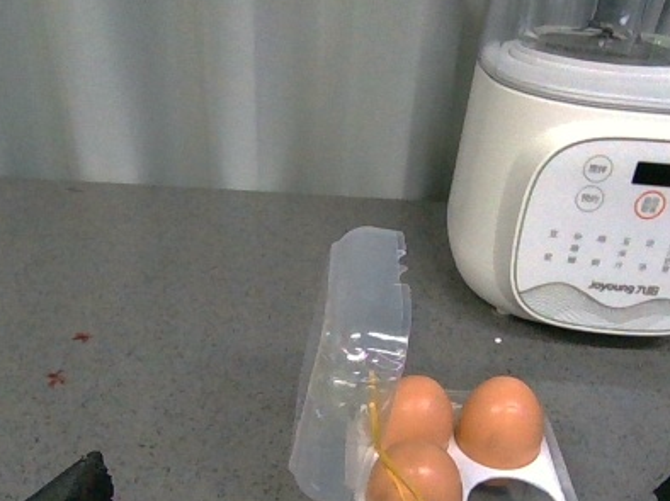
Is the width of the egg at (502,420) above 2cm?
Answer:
yes
